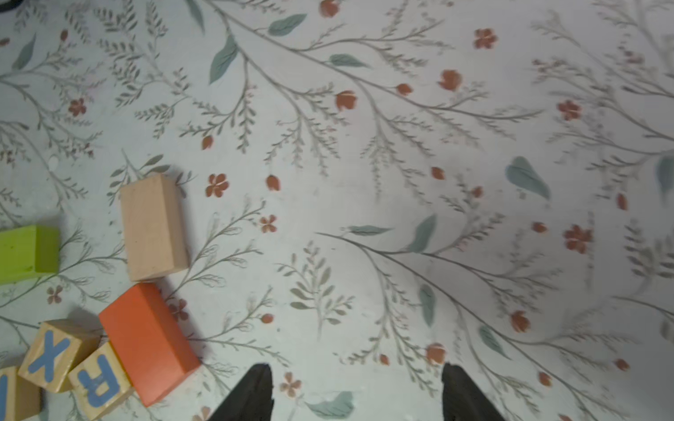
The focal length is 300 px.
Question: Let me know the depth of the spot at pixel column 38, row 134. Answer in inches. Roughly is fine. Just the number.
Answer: 9

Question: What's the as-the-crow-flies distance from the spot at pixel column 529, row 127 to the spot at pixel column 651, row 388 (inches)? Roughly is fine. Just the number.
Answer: 6

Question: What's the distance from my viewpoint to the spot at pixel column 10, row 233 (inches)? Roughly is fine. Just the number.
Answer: 8

